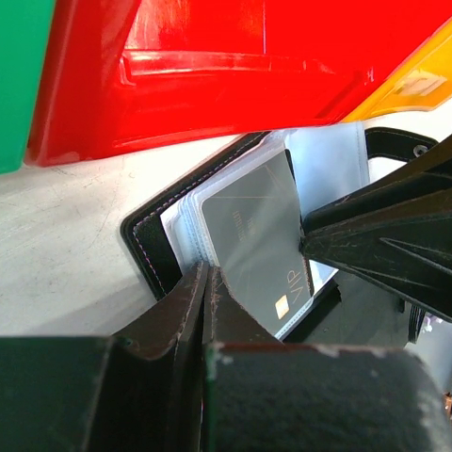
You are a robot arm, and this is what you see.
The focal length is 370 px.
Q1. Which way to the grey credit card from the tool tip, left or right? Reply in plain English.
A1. right

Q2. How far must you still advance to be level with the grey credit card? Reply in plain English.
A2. The grey credit card is 0.026 m ahead.

